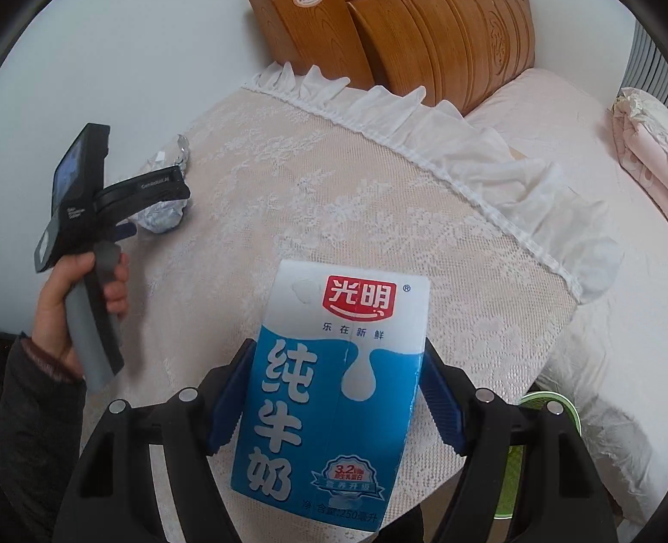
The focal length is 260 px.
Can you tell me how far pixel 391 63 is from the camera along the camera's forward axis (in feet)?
0.996

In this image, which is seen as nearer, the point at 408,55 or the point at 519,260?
the point at 519,260

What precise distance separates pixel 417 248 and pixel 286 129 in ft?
0.612

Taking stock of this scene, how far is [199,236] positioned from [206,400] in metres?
0.175

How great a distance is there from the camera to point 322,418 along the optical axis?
80mm

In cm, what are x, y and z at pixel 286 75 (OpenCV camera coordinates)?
(-6.7, -27.8, 29.3)

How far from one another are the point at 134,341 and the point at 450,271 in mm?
266

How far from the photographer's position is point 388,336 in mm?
90

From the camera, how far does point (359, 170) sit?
203 millimetres

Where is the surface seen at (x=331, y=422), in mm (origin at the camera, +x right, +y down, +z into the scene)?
(-1, 51, 79)

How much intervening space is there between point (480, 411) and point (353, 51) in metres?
0.403

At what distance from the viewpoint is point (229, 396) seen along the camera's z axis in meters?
0.076

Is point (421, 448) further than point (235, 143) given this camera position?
No

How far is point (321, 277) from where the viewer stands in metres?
0.103

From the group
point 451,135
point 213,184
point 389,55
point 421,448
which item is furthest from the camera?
point 389,55

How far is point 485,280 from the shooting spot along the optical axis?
0.490ft

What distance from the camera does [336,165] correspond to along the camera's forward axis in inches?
8.26

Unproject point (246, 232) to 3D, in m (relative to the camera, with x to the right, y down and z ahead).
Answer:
(-0.070, -0.031, 0.201)

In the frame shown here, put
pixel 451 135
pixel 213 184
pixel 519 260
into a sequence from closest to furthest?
pixel 519 260
pixel 451 135
pixel 213 184

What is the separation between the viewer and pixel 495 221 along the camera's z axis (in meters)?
0.162

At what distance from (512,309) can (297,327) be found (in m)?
0.134

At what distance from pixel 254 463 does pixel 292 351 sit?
4.7 cm

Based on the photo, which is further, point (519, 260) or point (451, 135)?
point (451, 135)
